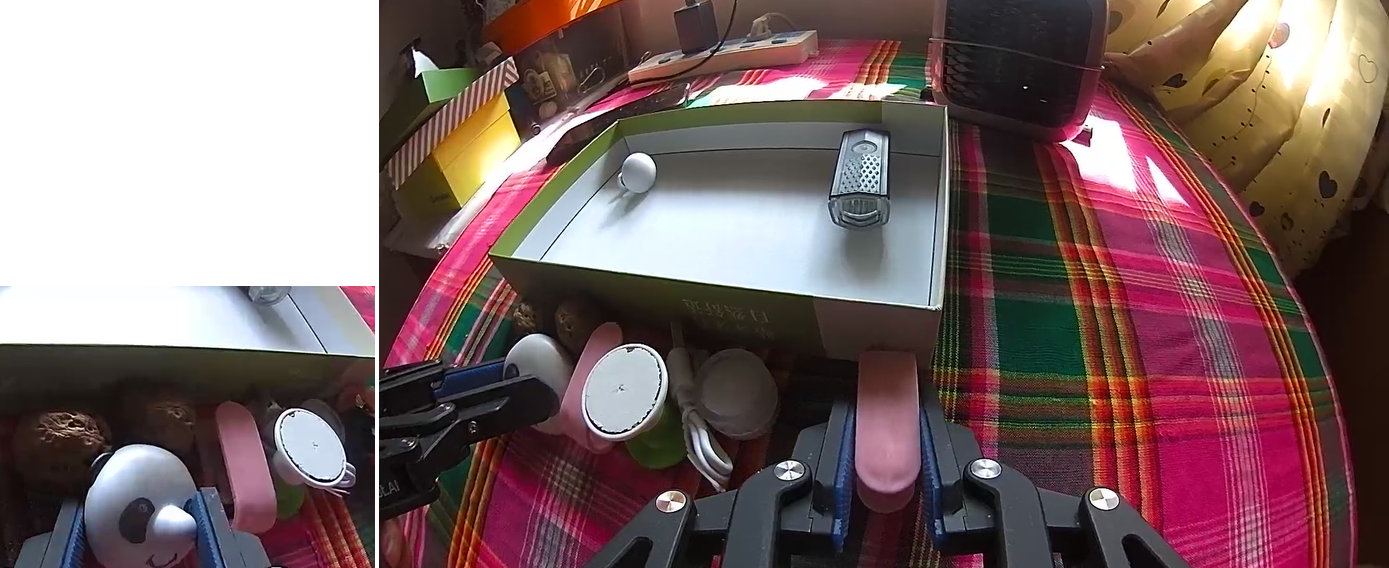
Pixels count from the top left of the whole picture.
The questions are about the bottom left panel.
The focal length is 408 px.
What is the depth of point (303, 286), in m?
0.252
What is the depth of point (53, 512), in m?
0.127
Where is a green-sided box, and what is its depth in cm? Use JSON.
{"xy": [8, 382], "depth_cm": 12.4}
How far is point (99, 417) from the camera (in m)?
0.123
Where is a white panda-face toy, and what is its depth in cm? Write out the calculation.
Position in the image: (140, 521)
Edges: (84, 509), (185, 510)
Span in pixels = sqrt((185 - 84)^2 + (510 - 509)^2) = 101 px
True span: about 2.9 cm
Distance from the camera = focal length * true span / span in pixels = 408 * 2.9 / 101 = 11.7 cm
